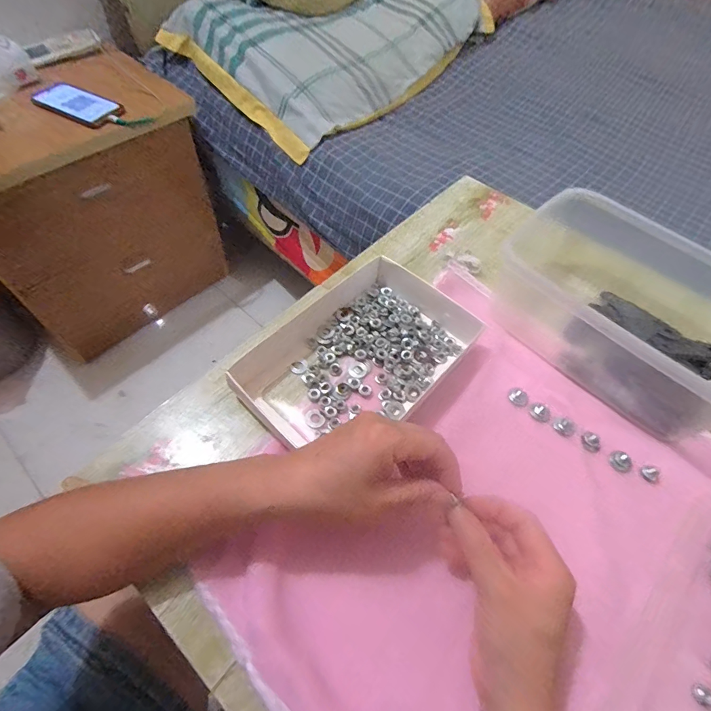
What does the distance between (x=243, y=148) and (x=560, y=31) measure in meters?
0.89

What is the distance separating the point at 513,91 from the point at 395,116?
11.87 inches

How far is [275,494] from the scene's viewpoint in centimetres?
24.5

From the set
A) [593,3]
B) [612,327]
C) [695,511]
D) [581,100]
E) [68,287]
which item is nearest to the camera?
[695,511]

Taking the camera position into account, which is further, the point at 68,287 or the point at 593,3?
the point at 593,3

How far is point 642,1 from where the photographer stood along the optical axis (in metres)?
1.11

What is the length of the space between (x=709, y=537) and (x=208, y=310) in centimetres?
90.4

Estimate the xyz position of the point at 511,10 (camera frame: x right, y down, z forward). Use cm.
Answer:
(40.8, -90.5, 105.7)

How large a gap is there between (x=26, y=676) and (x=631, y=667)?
47.0 cm

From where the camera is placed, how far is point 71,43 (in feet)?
2.70

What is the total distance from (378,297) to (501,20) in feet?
3.49

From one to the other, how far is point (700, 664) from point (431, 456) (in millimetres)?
228

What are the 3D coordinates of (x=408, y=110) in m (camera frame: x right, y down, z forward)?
(0.109, -0.503, 0.826)

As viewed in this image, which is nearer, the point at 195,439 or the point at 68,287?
the point at 195,439

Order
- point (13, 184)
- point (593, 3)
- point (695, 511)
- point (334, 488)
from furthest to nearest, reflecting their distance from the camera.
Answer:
point (593, 3) > point (13, 184) > point (695, 511) > point (334, 488)

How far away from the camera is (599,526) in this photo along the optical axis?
316mm

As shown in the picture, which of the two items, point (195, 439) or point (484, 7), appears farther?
point (484, 7)

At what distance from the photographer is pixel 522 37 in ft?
3.28

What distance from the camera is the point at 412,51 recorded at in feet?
2.84

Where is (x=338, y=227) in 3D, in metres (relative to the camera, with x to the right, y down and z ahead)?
(-0.030, -0.220, 0.692)

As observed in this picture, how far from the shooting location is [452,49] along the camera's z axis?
2.972ft

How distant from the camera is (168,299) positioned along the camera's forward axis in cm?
89.3

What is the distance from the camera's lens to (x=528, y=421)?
14.32 inches
